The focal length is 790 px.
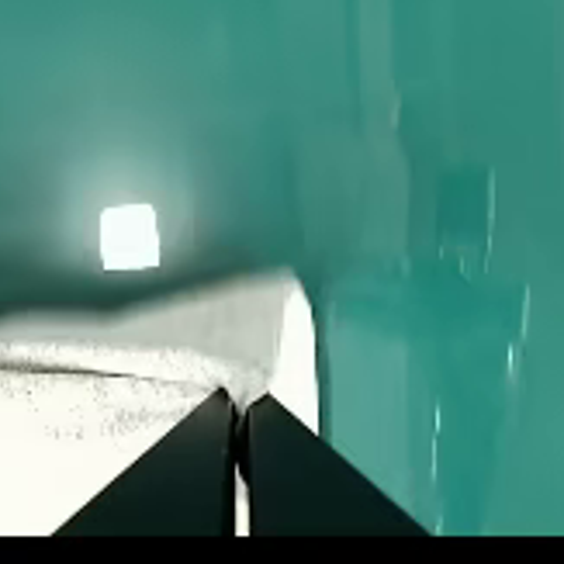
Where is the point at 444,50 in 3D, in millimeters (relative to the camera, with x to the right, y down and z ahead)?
(62, -90, 317)

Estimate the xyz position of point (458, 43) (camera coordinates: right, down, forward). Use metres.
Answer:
(0.068, -0.093, 0.318)

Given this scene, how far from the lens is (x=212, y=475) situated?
120 mm

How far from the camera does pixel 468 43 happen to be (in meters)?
0.32

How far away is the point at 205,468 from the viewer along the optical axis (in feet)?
0.40

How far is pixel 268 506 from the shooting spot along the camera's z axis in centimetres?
12.4

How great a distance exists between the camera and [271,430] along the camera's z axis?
144mm

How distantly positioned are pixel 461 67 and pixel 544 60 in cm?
3.2

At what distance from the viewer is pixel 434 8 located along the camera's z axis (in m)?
0.32

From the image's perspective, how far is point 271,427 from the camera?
145 mm

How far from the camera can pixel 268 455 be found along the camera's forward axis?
0.13m

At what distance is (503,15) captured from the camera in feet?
1.04

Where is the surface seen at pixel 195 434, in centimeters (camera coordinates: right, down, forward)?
(-1.5, 2.7, 13.9)
